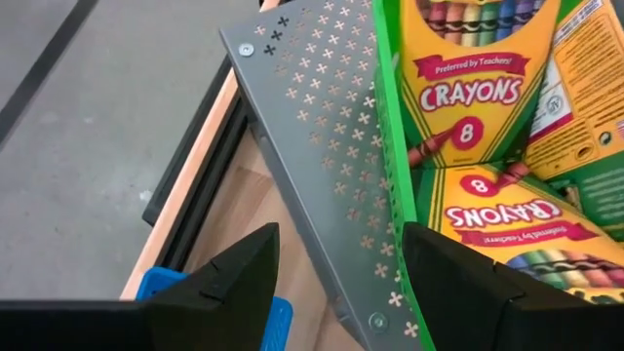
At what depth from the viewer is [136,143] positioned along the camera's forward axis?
113.5 cm

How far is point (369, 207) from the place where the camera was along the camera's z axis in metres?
0.166

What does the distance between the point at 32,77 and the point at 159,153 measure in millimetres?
608

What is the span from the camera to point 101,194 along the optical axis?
1.083 meters

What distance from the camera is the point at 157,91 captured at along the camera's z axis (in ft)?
3.917

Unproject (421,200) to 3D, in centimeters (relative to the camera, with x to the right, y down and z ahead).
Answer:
(5.2, 1.0, 15.2)

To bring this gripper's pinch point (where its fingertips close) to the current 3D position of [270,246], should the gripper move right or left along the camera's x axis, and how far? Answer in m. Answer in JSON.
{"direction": "left", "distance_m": 0.023}

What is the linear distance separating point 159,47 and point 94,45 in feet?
0.853

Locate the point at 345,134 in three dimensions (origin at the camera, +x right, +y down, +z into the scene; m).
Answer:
(0.017, -0.025, 0.175)

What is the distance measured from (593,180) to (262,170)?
246 mm

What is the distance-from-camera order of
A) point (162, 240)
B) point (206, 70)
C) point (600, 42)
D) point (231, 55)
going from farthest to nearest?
point (206, 70) > point (162, 240) > point (231, 55) > point (600, 42)

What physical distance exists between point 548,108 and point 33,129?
1.516 m

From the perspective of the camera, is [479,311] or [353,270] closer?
[479,311]

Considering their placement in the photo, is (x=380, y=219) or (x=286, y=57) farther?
(x=286, y=57)

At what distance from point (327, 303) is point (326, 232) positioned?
0.149m

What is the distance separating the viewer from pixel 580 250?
0.123 m

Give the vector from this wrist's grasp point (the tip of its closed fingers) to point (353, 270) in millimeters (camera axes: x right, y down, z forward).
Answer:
(9, 27, 49)

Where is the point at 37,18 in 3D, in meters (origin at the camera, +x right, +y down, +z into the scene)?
(-1.130, -0.655, 1.278)

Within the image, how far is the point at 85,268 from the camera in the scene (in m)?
1.015

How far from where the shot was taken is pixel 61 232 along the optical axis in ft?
3.432

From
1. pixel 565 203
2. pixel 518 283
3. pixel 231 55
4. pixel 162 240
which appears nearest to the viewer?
pixel 518 283

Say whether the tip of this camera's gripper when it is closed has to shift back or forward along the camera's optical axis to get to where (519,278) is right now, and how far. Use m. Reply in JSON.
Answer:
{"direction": "back", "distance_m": 0.042}

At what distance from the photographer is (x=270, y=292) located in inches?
3.58

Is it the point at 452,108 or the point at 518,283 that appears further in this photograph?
the point at 452,108

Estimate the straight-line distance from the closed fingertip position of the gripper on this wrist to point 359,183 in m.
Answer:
0.063

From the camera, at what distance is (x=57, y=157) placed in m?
1.114

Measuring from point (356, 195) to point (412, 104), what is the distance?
0.053 metres
